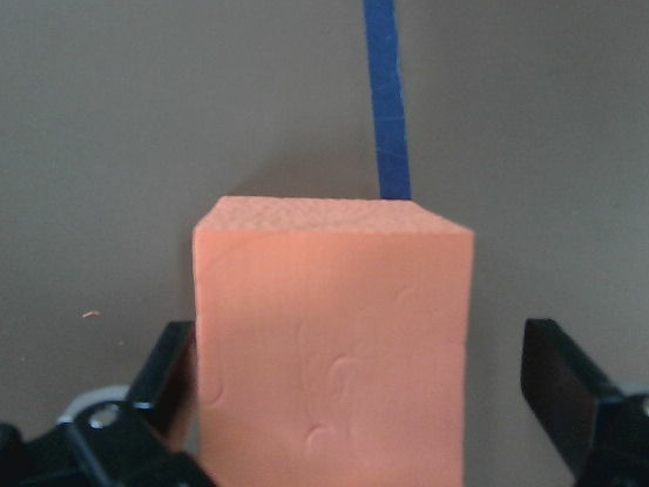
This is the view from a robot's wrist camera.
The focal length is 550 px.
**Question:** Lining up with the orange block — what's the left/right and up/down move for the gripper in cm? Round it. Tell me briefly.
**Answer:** Go 1 centimeter to the left and 3 centimeters up.

